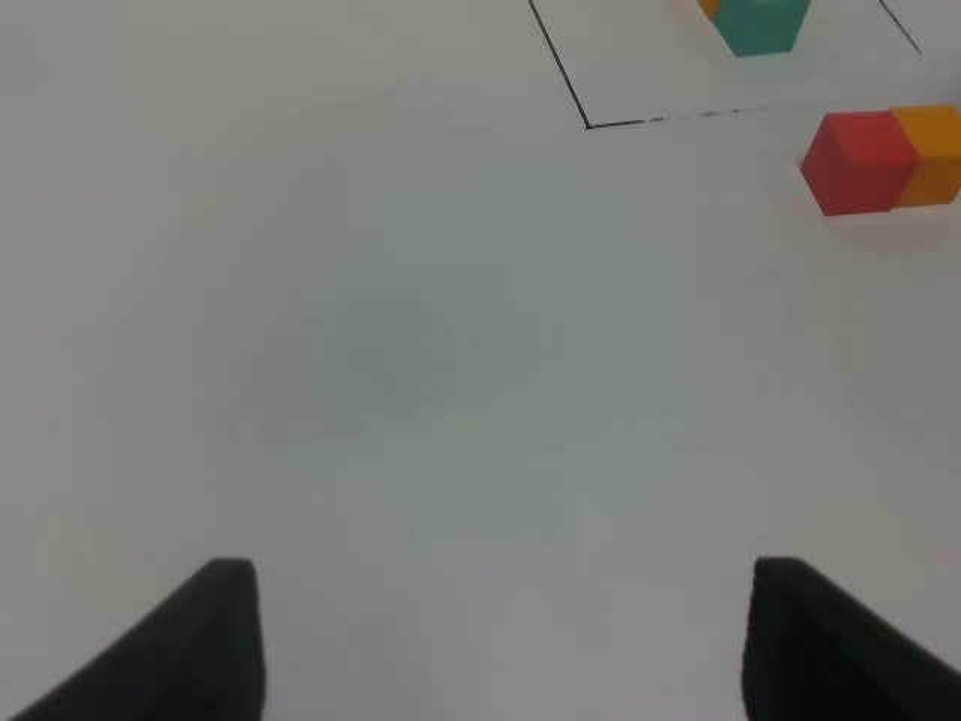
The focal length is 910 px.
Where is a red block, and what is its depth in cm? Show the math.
Pixel: (859, 164)
Endpoints: (802, 165), (919, 161)
Span in the image = sqrt((919 - 802)**2 + (165 - 161)**2) = 117 px
Physical span ~ 6.0 cm
Distance from the camera = focal length * physical span / span in the image = 910 * 6.0 / 117 = 46.7 cm
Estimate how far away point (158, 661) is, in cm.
9.2
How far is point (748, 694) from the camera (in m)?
0.122
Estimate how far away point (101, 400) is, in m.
0.399
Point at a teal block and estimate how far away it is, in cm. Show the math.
Pixel: (753, 26)
Endpoints: (716, 28), (799, 28)
Span in the image = 799 - 716 = 83 px
Physical span ~ 5.1 cm
Distance from the camera = focal length * physical span / span in the image = 910 * 5.1 / 83 = 55.9 cm
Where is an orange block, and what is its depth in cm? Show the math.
Pixel: (933, 126)
Endpoints: (926, 107), (930, 203)
Span in the image = sqrt((930 - 926)**2 + (203 - 107)**2) = 96 px
Physical span ~ 5.1 cm
Distance from the camera = focal length * physical span / span in the image = 910 * 5.1 / 96 = 48.3 cm
